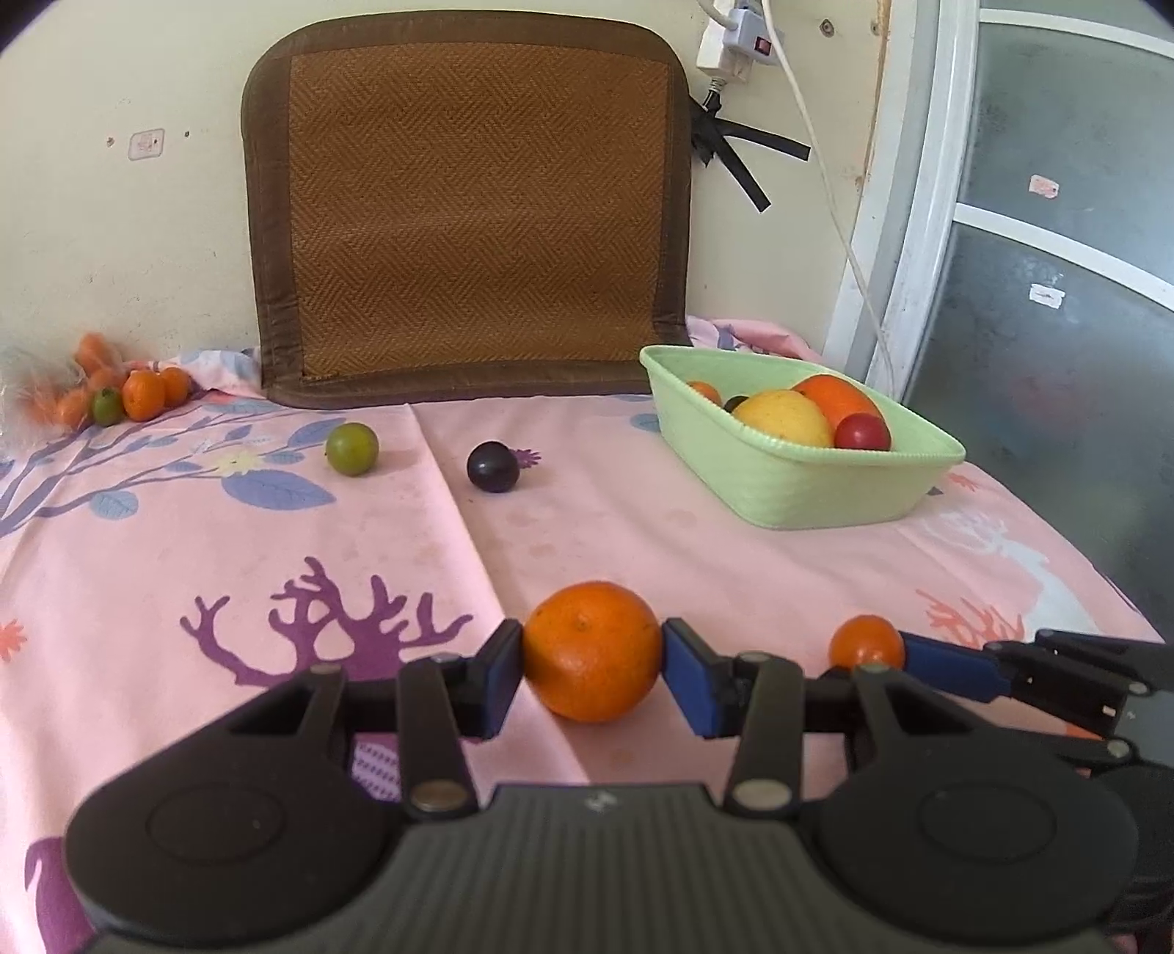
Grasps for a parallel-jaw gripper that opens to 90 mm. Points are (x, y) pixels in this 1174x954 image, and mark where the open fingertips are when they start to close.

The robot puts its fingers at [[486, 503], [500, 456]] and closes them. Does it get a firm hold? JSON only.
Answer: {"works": true}

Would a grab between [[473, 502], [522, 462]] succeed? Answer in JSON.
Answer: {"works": true}

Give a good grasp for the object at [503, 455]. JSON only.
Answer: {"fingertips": [[437, 465], [553, 492]]}

